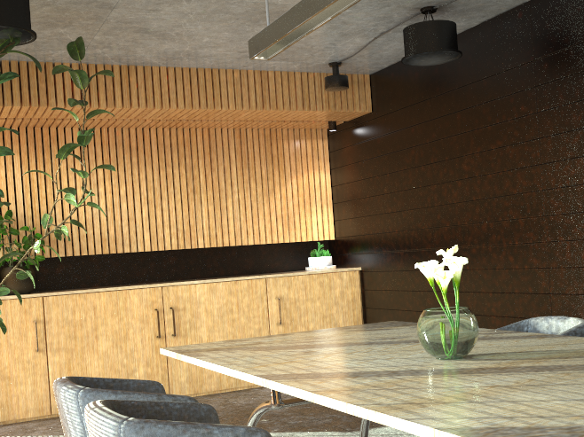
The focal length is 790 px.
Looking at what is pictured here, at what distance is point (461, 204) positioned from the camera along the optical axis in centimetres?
768

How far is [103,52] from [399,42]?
2.86m

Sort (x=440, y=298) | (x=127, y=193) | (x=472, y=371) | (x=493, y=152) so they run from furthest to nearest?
1. (x=127, y=193)
2. (x=440, y=298)
3. (x=493, y=152)
4. (x=472, y=371)

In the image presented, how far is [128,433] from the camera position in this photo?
111 inches

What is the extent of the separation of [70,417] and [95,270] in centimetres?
546

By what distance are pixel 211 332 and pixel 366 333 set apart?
383cm

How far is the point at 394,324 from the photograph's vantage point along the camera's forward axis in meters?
5.60

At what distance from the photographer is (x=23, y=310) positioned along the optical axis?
7.88 m

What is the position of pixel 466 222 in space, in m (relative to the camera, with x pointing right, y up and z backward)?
(1.69, -0.04, -7.62)

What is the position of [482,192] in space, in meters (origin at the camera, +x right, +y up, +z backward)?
(1.79, 0.24, -7.39)

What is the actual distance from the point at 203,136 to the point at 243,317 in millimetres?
2241

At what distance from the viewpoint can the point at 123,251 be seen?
8993 mm

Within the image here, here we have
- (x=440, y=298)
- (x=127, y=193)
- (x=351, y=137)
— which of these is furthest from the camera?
(x=351, y=137)

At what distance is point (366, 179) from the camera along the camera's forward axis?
366 inches

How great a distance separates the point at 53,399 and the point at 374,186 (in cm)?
422

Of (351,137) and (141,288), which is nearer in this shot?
(141,288)

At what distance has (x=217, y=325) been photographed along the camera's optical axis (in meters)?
8.72

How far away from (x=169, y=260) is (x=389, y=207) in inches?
105

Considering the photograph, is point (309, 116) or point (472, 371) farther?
point (309, 116)

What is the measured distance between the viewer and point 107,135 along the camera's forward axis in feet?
30.1

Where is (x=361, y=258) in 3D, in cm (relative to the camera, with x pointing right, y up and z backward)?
(84, -48, -950)

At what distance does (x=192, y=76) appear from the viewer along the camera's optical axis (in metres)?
8.24
